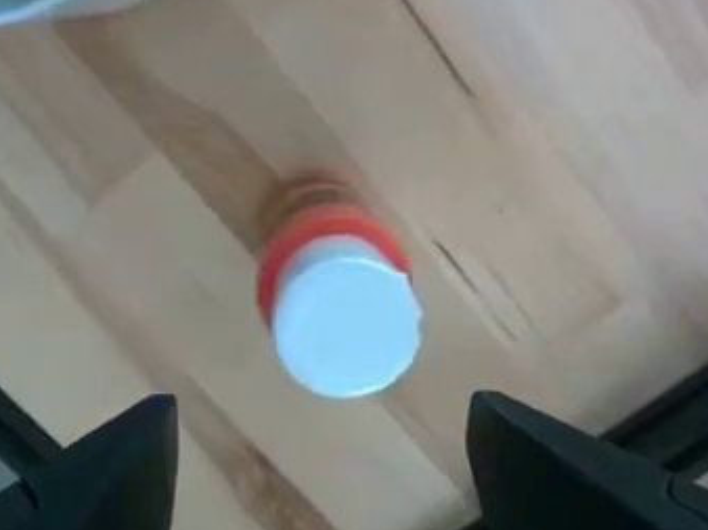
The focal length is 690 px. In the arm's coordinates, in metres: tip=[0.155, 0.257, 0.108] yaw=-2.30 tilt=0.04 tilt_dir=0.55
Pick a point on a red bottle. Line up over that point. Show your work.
Red bottle: pixel (336, 313)
Going straight down, the gripper lands at: (337, 381)
Error right in the picture ≈ -0.001 m
Error up in the picture ≈ 0.013 m
Picture right, in the arm's axes = (cos(yaw), sin(yaw)) = (cos(-2.30), sin(-2.30)) = (-0.666, -0.746)
Picture up, in the arm's axes = (-sin(yaw), cos(yaw)) = (0.746, -0.666)
Move = error right × picture right + error up × picture up = -0.001 × (-0.666, -0.746) + 0.013 × (0.746, -0.666) = (0.010, -0.008) m
Target = tip + move = (0.155, 0.257) + (0.010, -0.008) = (0.165, 0.249) m
Length of the move = √(0.010² + (-0.008)²) = 0.013 m
Lined up before moving (within 0.02 m)? 0.013 < 0.02, so yes
